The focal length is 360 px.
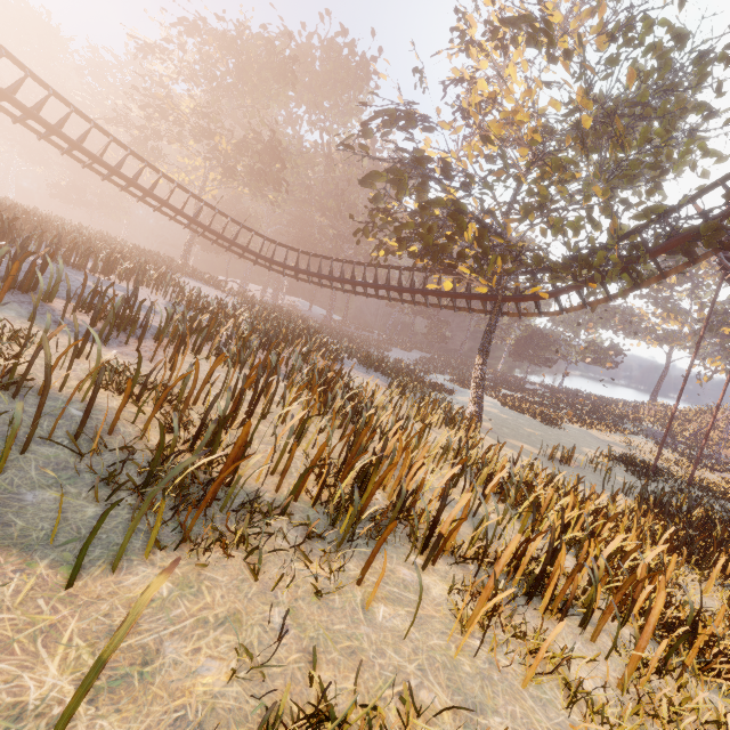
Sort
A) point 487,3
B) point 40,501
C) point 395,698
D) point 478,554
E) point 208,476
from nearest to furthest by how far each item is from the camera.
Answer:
point 395,698, point 40,501, point 208,476, point 478,554, point 487,3

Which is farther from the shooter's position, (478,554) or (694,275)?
(694,275)

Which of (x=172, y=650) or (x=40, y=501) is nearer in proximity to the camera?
(x=172, y=650)

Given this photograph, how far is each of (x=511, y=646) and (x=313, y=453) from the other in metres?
4.15

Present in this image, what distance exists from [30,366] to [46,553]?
253cm

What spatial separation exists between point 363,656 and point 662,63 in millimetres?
21727

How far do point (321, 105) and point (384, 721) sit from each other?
64374 mm

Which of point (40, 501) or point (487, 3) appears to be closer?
point (40, 501)

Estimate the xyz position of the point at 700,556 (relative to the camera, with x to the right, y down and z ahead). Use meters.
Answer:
(10.52, 5.98, 11.43)

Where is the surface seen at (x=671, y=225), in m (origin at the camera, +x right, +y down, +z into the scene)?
(11.01, -5.02, 13.12)

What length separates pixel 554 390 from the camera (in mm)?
57781

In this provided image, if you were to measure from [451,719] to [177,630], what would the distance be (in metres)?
2.26

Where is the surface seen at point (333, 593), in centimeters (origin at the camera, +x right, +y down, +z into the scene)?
(-32, 231, 368)

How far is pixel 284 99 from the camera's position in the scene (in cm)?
4156

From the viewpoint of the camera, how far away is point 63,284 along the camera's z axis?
413 inches

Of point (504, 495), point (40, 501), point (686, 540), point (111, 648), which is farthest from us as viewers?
point (686, 540)

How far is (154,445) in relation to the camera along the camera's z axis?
4.74m

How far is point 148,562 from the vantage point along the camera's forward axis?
9.95ft

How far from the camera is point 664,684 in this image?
463cm

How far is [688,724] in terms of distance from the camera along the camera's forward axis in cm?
409

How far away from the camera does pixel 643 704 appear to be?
384cm

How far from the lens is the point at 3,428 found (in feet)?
12.2

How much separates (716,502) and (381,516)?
2347 cm
